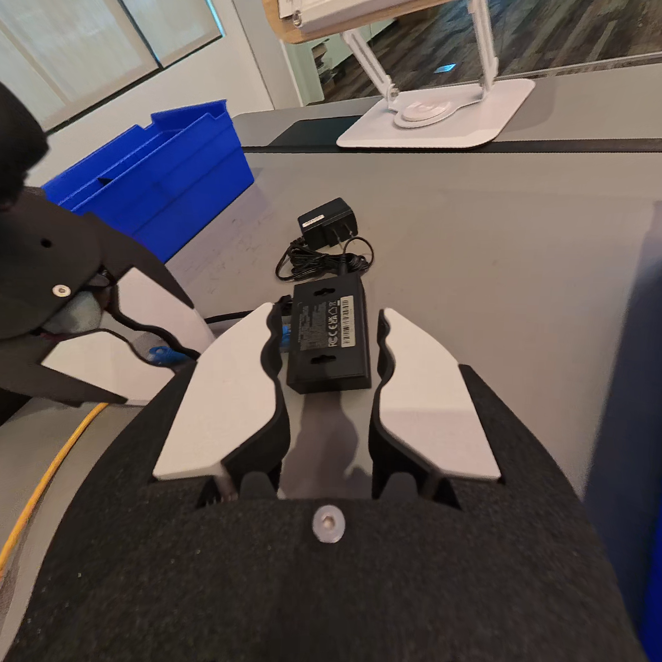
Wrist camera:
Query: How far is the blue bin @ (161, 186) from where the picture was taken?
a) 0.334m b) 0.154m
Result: a) 0.334m
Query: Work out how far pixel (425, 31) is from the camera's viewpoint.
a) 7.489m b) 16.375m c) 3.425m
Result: c) 3.425m
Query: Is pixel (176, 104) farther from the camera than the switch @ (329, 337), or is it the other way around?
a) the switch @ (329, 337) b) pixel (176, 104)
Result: b) pixel (176, 104)
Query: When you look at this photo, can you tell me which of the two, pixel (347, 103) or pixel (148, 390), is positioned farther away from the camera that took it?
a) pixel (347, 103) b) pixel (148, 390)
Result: a) pixel (347, 103)
